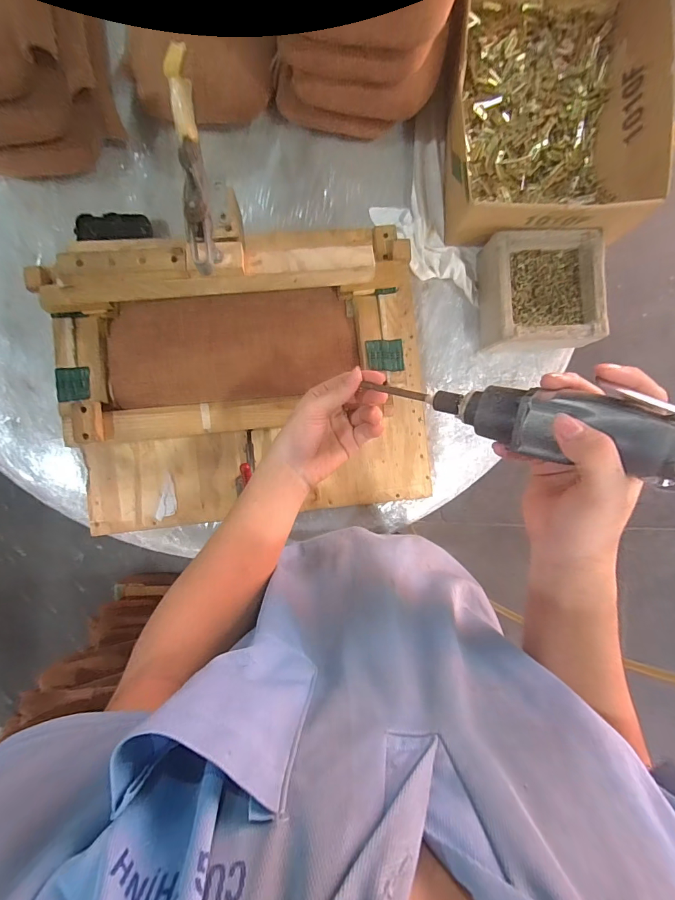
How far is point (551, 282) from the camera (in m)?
0.593
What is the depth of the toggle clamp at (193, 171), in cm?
45.4
